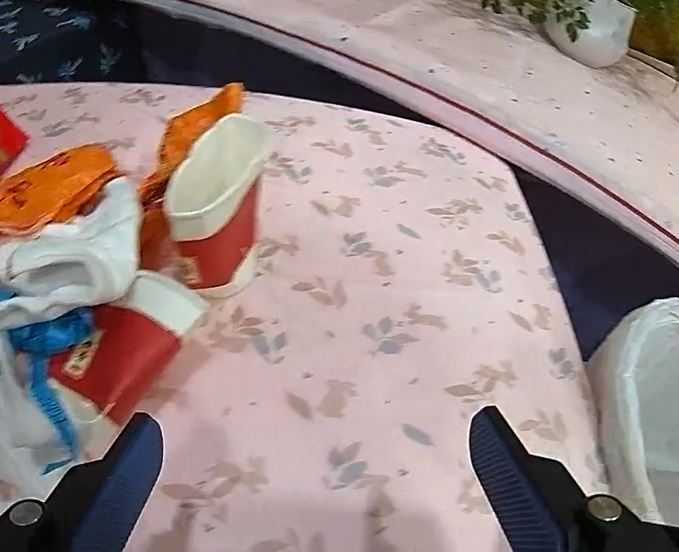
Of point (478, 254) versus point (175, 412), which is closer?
point (175, 412)

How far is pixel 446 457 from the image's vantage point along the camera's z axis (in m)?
0.241

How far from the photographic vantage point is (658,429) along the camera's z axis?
1.343ft

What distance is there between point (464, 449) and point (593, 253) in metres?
0.506

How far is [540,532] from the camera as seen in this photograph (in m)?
0.073

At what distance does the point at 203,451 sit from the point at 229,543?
4.8cm

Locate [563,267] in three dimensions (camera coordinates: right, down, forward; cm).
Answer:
(34.4, -1.4, 67.4)

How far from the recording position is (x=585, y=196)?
43.3cm

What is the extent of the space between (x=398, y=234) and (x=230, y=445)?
19.5 cm

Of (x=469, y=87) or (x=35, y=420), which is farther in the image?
(x=469, y=87)

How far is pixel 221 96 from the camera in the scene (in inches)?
10.72

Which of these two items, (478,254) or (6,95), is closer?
(478,254)

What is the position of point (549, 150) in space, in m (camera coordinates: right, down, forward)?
(0.211, -0.125, 0.433)

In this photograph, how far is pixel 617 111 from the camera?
0.576m

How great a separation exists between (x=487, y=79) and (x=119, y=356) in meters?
0.466

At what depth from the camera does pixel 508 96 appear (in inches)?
18.46

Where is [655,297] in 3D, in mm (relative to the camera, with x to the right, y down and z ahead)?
(500, 30, 628)

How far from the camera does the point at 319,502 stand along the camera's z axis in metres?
0.212

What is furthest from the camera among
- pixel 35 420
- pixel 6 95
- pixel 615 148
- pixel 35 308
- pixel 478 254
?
pixel 615 148

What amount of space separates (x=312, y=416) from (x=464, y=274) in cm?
15.7

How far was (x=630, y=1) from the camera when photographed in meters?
0.632

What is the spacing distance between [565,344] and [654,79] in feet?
2.700

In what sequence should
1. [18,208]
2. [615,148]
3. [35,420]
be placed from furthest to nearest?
1. [615,148]
2. [18,208]
3. [35,420]
